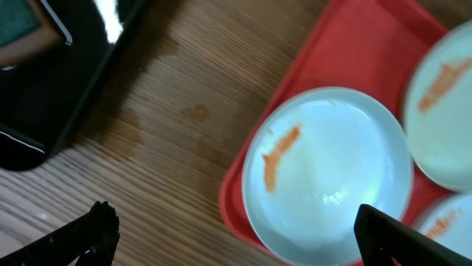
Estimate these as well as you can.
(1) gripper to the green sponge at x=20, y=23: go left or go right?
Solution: left
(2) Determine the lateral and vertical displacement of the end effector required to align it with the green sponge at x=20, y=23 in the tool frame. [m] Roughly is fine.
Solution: You'd move 0.17 m to the left and 0.07 m up.
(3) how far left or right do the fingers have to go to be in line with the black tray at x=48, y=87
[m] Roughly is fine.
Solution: I'd say 0.17 m to the left.
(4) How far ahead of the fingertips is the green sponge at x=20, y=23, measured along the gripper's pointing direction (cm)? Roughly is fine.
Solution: 13 cm more.
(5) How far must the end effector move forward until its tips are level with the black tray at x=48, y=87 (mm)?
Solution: The black tray at x=48, y=87: 136 mm.
